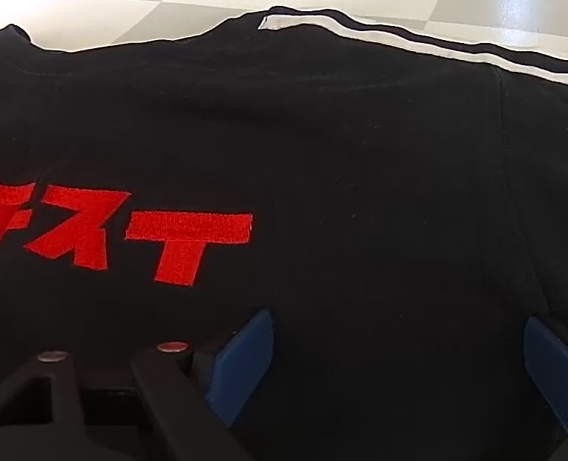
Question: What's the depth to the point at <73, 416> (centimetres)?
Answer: 7.4 centimetres

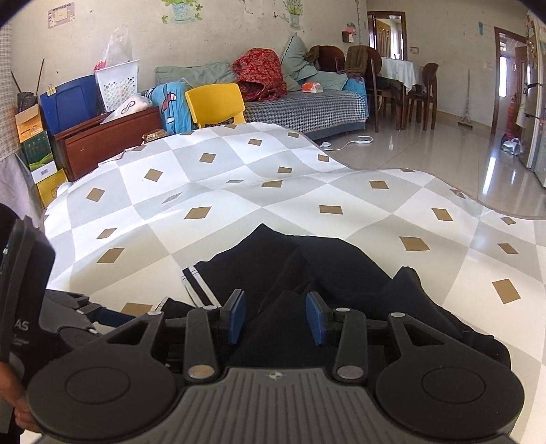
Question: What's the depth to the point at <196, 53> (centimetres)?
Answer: 138.5 centimetres

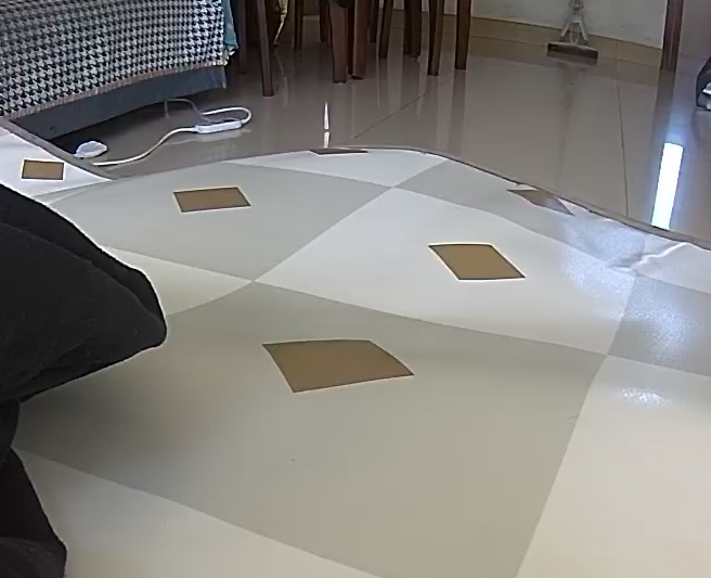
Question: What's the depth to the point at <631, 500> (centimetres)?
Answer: 21.7 centimetres

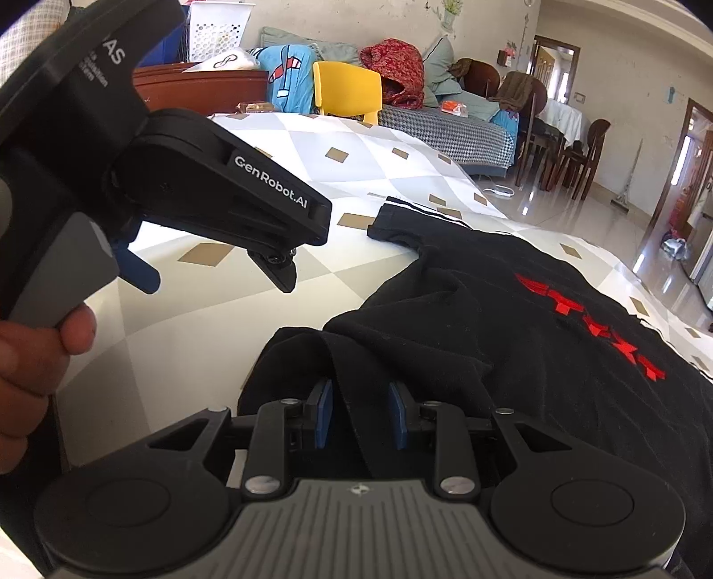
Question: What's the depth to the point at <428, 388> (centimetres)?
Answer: 15.4 centimetres

